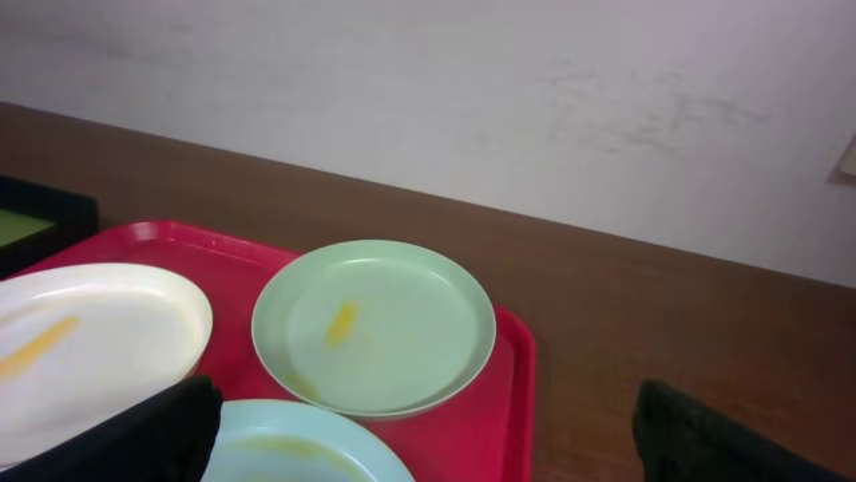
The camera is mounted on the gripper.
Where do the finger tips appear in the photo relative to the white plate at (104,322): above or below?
In the photo, the finger tips are below the white plate at (104,322).
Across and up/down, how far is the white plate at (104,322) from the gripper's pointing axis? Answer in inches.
Move the gripper 9.7 inches to the left and 4.8 inches down.
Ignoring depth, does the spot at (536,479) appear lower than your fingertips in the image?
Yes.
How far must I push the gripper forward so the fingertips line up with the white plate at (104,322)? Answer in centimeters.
Still 20.0 centimeters.
